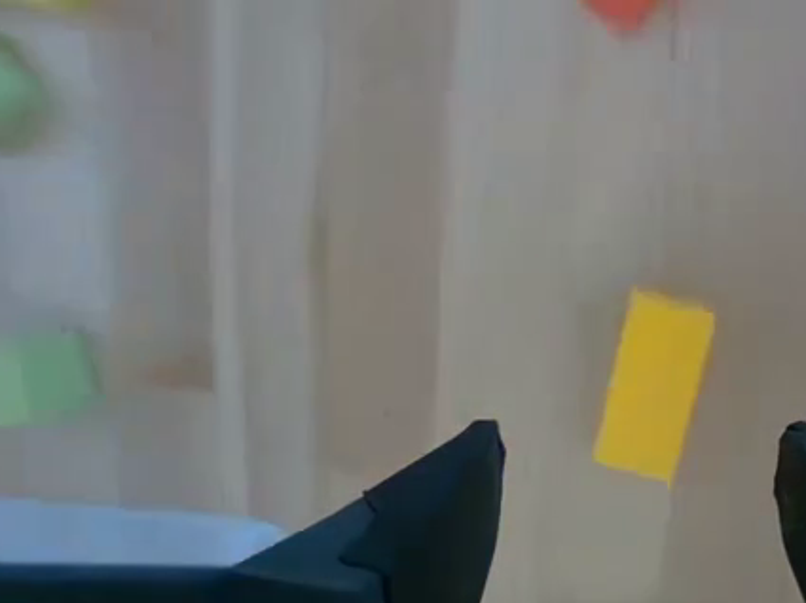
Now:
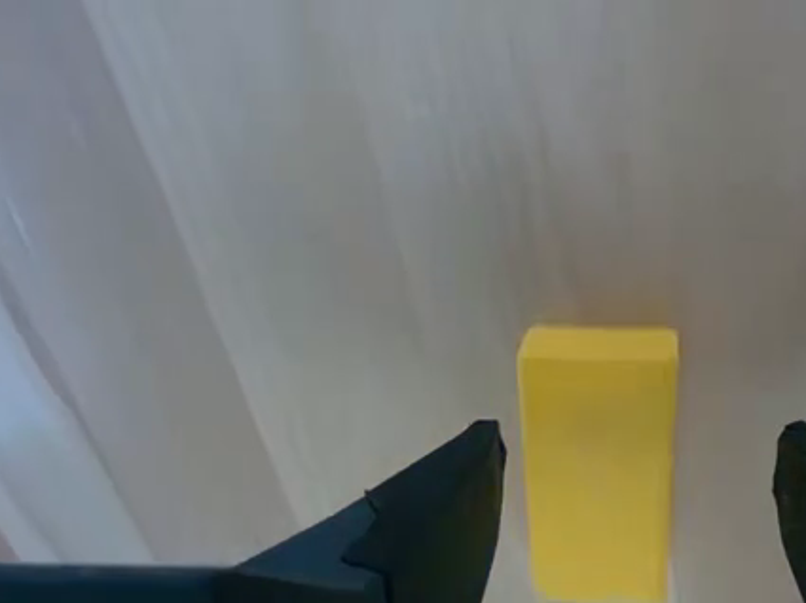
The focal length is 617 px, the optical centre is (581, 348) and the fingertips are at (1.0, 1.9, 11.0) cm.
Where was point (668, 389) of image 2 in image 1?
[709, 341]
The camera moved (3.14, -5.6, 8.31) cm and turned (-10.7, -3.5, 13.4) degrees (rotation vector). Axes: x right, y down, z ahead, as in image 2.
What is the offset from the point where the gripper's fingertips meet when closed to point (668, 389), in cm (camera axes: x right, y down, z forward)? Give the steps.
Same point in image 1: (709, 341)
Lens distortion: small
Corrected for the turn = (709, 341) rotated by (10.7, 3.5, -13.4) degrees = (733, 189)
Shift in y = 189 - 389 = -200 px
Pixels from centre = 189 - 348 = -159 px
Depth = (focal length * move down - pixels from centre * move ahead) / shift = (617 * (-5.6) - (-159) * 8.31) / (-200) = (-3455.2 - (-1321.29)) / (-200) = -2133.91 / (-200) = 10.7 cm
Right of the camera = (x - centre x) * depth / focal length = (668 - 581) * 10.7 / 617 = 1.5 cm
Down from the camera = (y - centre y) * depth / focal length = (389 - 348) * 10.7 / 617 = 0.7 cm
From the fingertips = (right, down, depth) - fingertips = (1.5, 0.7, 10.7) - (1.0, 1.9, 11.0) = (0.5, -1.2, -0.3) cm
Would closing now pinch that exact spot? maybe
